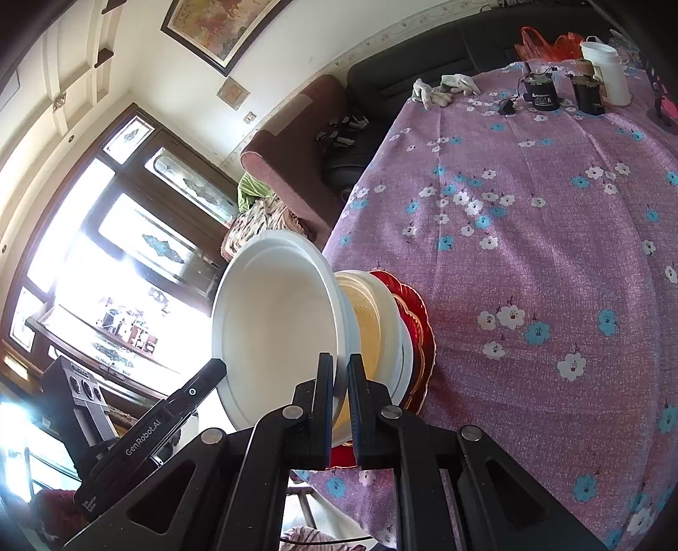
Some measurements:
Report the depth value at the white plate @ column 408, row 360. (in millimetres)
The camera is 162 mm from the white plate @ column 408, row 360.
Is the surface at column 382, row 103 further back in the scene than the purple flowered cloth @ column 530, row 237?
yep
Nearer to camera: the surface at column 264, row 291, or the surface at column 225, row 249?
The surface at column 264, row 291 is the nearer one.
Given the large white bowl @ column 276, row 322 and the surface at column 178, row 300, return the one farther from the camera.
The surface at column 178, row 300.
The large white bowl @ column 276, row 322 from the purple flowered cloth @ column 530, row 237, distance (millimetres)?
They're about 258 mm apart.
